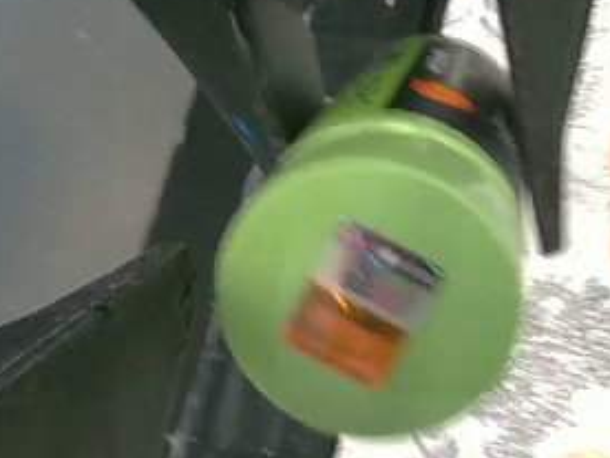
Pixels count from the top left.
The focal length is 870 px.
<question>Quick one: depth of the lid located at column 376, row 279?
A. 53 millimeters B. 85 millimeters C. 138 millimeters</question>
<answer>C.</answer>
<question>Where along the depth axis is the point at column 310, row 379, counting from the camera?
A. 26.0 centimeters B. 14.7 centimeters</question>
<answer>B.</answer>
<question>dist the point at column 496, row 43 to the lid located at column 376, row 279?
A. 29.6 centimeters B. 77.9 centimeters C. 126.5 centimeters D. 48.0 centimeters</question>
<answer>A.</answer>
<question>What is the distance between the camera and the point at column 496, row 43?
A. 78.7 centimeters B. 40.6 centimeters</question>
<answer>B.</answer>
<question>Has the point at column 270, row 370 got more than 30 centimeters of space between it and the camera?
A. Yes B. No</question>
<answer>B.</answer>
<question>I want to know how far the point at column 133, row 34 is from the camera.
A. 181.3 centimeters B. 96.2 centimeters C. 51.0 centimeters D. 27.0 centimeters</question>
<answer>C.</answer>
